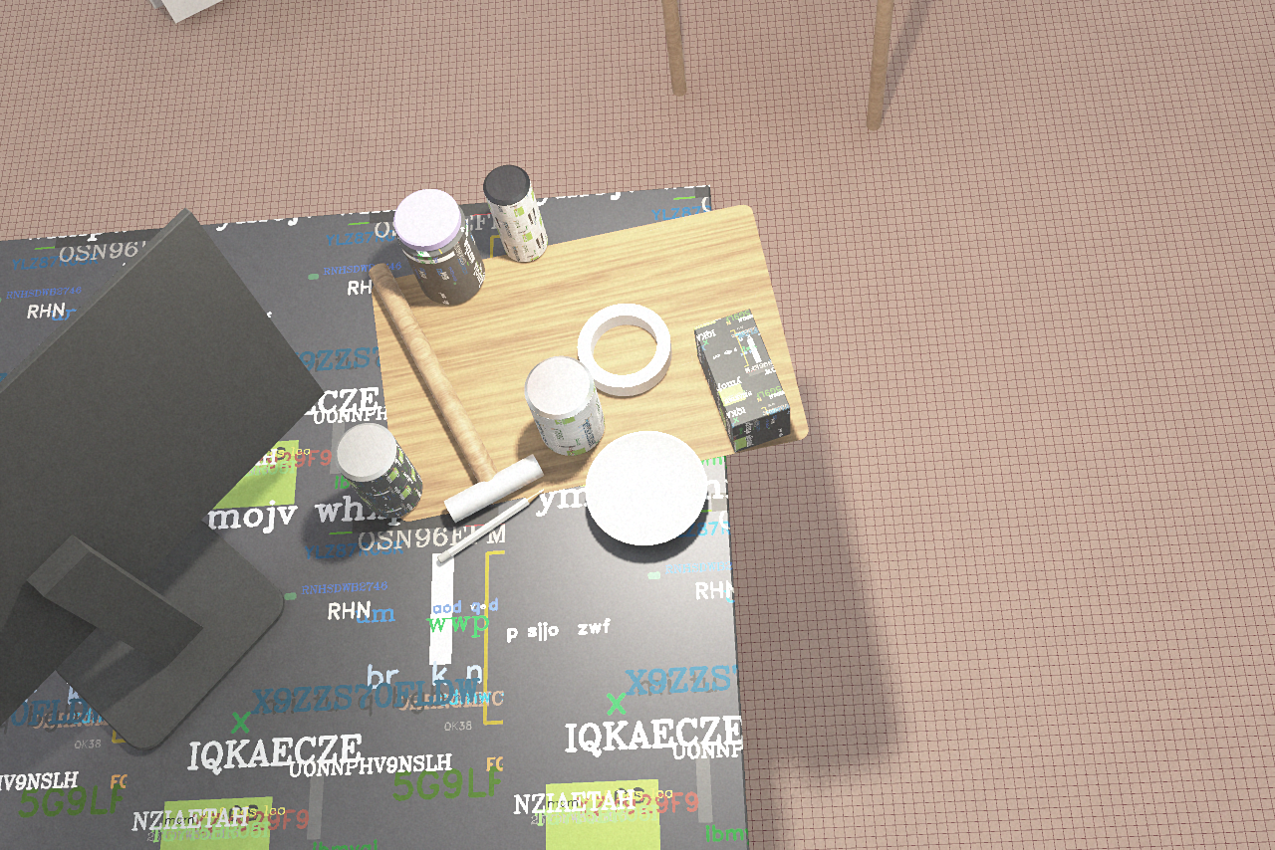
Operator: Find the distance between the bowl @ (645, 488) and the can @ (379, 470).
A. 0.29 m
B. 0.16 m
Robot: A
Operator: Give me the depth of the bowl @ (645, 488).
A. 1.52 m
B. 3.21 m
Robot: A
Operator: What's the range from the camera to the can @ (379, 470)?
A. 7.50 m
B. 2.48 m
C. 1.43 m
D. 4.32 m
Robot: C
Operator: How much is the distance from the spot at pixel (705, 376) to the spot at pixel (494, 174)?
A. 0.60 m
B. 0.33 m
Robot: B
